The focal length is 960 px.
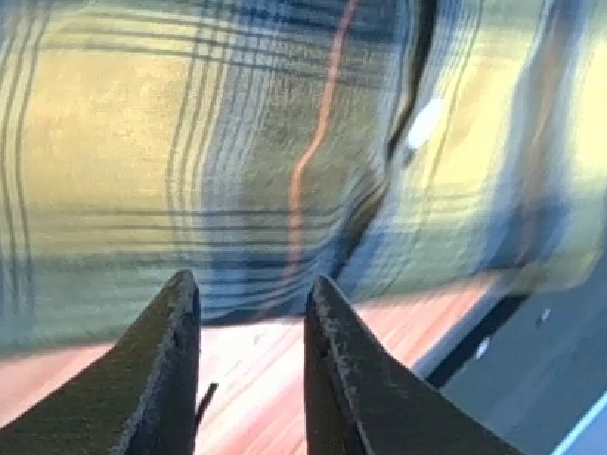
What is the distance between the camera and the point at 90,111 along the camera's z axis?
0.779ft

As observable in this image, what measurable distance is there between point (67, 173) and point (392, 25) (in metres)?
0.111

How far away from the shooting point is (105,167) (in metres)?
0.246

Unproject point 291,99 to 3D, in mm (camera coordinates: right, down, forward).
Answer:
(-4, -37, 276)

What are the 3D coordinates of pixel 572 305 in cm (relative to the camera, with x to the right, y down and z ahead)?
(12.9, 3.7, 47.2)

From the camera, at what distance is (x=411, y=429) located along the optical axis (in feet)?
0.292

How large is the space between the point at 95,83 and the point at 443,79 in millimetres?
131

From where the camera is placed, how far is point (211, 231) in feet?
0.910

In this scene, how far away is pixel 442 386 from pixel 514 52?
0.519 ft

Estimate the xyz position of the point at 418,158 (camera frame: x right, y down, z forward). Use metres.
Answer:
(0.039, -0.024, 0.332)

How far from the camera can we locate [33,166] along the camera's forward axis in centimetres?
23.4

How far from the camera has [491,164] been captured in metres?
0.357

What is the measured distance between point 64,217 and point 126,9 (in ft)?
0.183

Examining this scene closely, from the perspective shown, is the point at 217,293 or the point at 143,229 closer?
the point at 143,229

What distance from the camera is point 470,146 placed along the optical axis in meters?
0.346

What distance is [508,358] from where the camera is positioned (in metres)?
0.452

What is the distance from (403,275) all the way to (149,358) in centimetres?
25.4

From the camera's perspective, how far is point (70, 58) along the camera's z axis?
22.8 cm

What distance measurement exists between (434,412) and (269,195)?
0.642 feet
